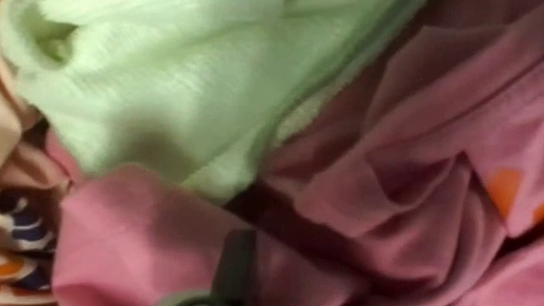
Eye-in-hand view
[request] Can you tell how much farther the camera is from the point at [226, 124] than from the point at [372, 189]?
A. 0.6 in
B. 0.2 in
C. 1.2 in
D. 0.3 in
[reply] C. 1.2 in
[request] How far away does the point at [293, 253] sit from the point where this was shot?
A. 0.8 in
B. 3.2 in
C. 6.4 in
D. 1.6 in
[reply] C. 6.4 in
[request] What's the depth to the point at [407, 96]?
A. 1.0 in
B. 3.3 in
C. 6.2 in
D. 1.8 in
[reply] C. 6.2 in
[request] Now find how far the point at [372, 189] is from the point at [293, 253]. (in inches)
[reply] 1.1 in
